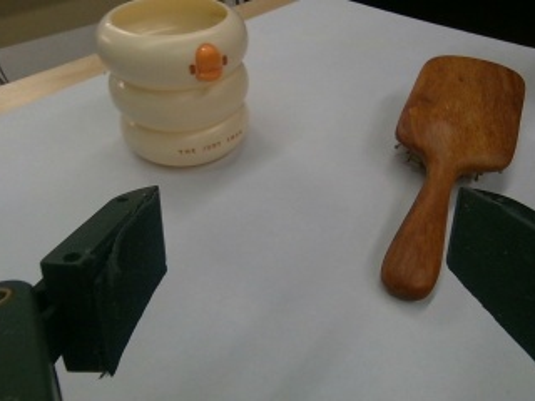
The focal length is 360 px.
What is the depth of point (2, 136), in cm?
30.9
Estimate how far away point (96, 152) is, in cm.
29.5
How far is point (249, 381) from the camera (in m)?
0.175
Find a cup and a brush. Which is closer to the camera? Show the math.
Cup: pixel (174, 76), depth ≈ 22.5 cm
Brush: pixel (458, 109), depth ≈ 27.3 cm
Comparison: 22.5 < 27.3
Closer to the camera: cup
